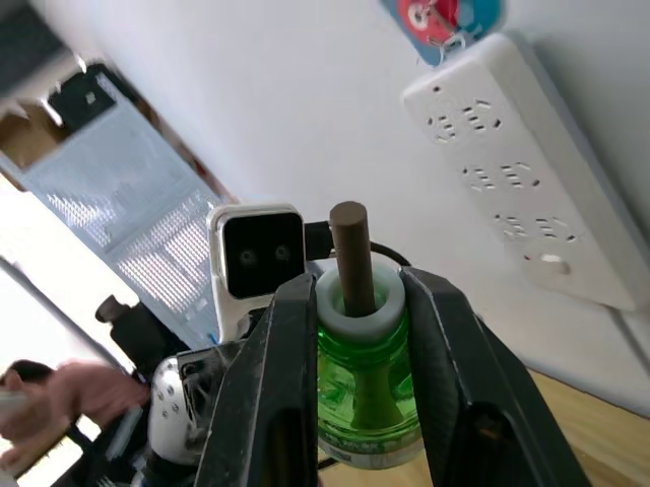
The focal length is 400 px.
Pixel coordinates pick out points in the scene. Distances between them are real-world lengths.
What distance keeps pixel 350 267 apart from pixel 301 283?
0.01 m

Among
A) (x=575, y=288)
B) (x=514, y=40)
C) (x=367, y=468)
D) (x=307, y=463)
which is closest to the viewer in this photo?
(x=307, y=463)

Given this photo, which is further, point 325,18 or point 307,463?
point 325,18

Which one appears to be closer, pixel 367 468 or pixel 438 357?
pixel 438 357

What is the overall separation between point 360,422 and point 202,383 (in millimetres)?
124

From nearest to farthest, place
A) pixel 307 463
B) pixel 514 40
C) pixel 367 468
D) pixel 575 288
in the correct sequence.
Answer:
pixel 307 463 → pixel 367 468 → pixel 514 40 → pixel 575 288

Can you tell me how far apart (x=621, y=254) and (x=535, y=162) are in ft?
0.23

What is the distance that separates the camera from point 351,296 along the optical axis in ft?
0.28

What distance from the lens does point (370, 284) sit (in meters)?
0.09

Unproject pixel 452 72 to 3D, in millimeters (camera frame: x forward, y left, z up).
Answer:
(189, -61, 81)

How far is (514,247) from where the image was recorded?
244 millimetres

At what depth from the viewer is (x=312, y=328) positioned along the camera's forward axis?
7.5 centimetres

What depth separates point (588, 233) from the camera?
0.19 m

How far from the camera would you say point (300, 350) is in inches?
2.68

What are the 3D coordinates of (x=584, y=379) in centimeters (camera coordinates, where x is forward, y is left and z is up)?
(34.9, -23.0, -12.3)

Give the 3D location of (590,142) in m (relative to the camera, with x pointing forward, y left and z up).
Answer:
(0.189, -0.127, 0.048)

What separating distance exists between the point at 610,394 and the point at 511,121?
284 millimetres

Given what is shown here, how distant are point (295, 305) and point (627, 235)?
0.20 m

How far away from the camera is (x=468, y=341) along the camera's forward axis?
68 mm

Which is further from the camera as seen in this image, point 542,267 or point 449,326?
point 542,267

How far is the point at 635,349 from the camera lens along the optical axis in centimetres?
27.1

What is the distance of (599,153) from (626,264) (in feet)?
0.19

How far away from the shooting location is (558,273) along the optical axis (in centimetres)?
22.7
